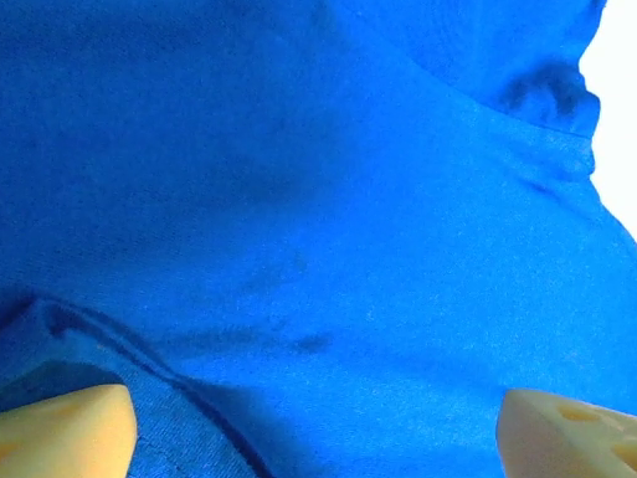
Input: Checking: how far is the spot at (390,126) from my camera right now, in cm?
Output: 14.0 cm
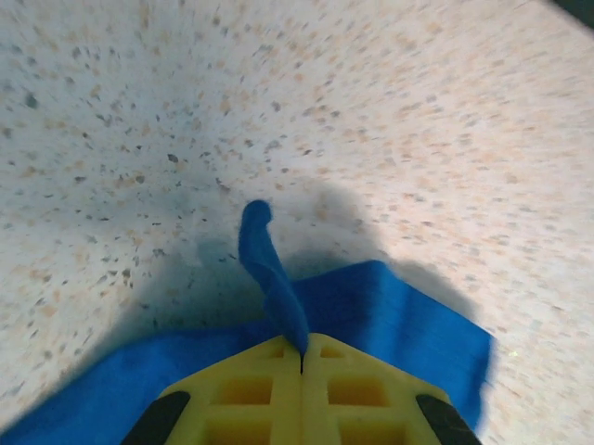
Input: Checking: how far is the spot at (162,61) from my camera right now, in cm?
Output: 12.4 cm
